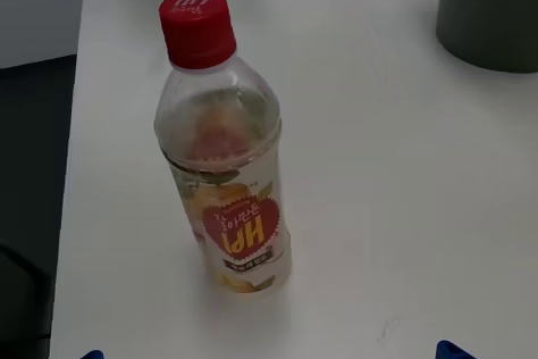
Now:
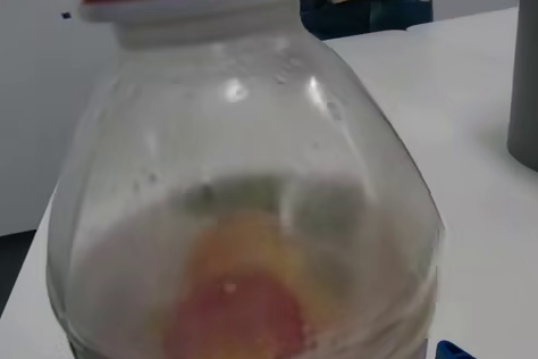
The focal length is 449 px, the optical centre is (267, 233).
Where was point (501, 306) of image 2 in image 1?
[382, 147]
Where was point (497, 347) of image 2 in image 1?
[371, 170]
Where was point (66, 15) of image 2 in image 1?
out of view
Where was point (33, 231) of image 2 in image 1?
[26, 64]
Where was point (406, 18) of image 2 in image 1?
out of view
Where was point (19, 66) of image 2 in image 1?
out of view
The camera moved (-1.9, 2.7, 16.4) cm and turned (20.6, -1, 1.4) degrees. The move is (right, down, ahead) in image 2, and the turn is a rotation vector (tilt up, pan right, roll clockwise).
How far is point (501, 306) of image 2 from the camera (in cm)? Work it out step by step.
Match in image 1: (382, 147)
Lens distortion: small
With the camera's turn undone = (382, 147) rotated by (-20.6, 1, -1.4) degrees = (390, 307)
Shift in x = 390 - 501 = -111 px
Pixels from centre = 390 - 267 = 123 px
Depth = (focal length × move right - pixels from centre × move ahead) / shift = (449 × (-1.9) - 123 × 16.4) / (-111) = (-853.1 - 2017.2) / (-111) = -2870.3 / (-111) = 25.9 cm
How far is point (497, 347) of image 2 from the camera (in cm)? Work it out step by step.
Match in image 1: (371, 170)
Lens distortion: small
With the camera's turn undone = (371, 170) rotated by (-20.6, 1, -1.4) degrees = (381, 331)
Shift in x = 381 - 497 = -116 px
Pixels from centre = 381 - 267 = 114 px
Depth = (focal length × move right - pixels from centre × move ahead) / shift = (449 × (-1.9) - 114 × 16.4) / (-116) = (-853.1 - 1869.6) / (-116) = -2722.7 / (-116) = 23.5 cm
